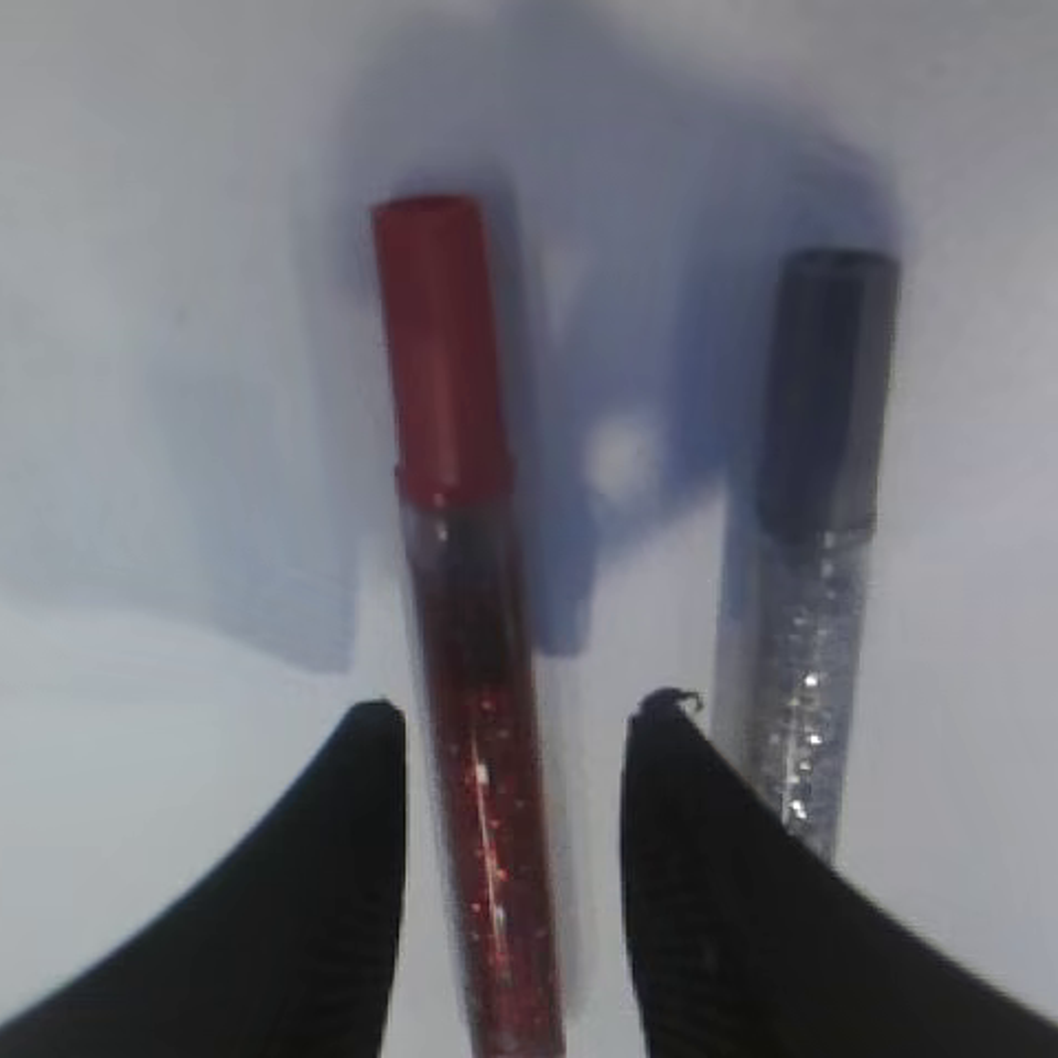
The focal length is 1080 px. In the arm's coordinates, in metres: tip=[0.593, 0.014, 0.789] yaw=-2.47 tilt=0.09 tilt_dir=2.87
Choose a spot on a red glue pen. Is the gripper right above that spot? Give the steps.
Red glue pen: at (457, 620)
Spot straight below the gripper: (511, 703)
Offset right in the picture ≈ -0.006 m
Offset up in the picture ≈ 0.011 m
Picture right, in the arm's axes = (cos(yaw), sin(yaw)) = (cos(-2.47), sin(-2.47)) = (-0.783, -0.622)
Picture up, in the arm's axes = (-sin(yaw), cos(yaw)) = (0.622, -0.783)
Move = offset right * picture right + offset up * picture up = -0.006 * (-0.783, -0.622) + 0.011 * (0.622, -0.783) = (0.012, -0.005) m
Goal = tip + move = (0.593, 0.014) + (0.012, -0.005) = (0.605, 0.009) m
Distance to move = sqrt(0.012^2 + (-0.005)^2) = 0.013 m
Lined up (within 0.02 m)? 0.013 < 0.02, so yes
